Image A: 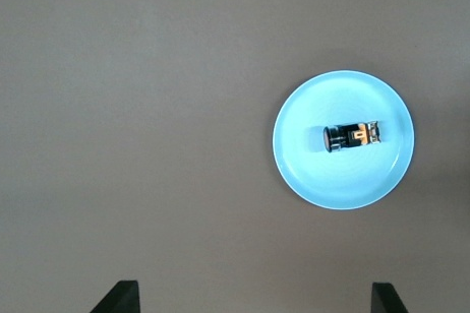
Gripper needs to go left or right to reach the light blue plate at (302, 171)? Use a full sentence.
For alignment with the light blue plate at (302, 171), the direction of travel is right.

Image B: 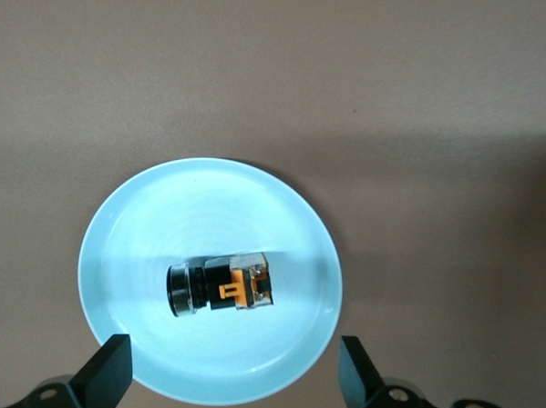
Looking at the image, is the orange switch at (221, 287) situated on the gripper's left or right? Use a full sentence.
To center on the orange switch at (221, 287), the arm must translate left.

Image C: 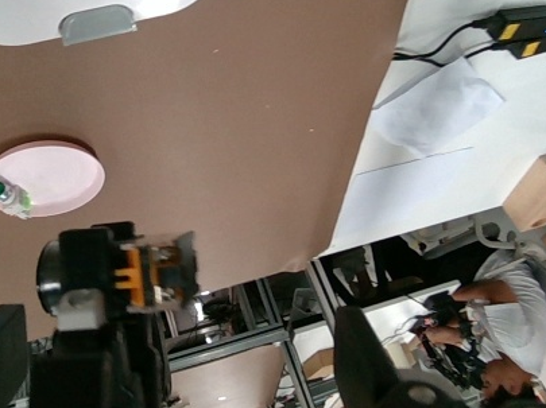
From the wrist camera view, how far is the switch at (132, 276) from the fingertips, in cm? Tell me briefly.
Distance from the fingertips to the switch at (132, 276): 13.1 cm.

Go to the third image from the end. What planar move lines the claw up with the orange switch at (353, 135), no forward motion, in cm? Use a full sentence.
The horizontal and vertical correction to target the orange switch at (353, 135) is 10.3 cm right and 5.8 cm up.

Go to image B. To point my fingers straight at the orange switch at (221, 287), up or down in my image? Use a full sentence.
For the jaws to point directly at the orange switch at (221, 287), the camera frame direction is up.

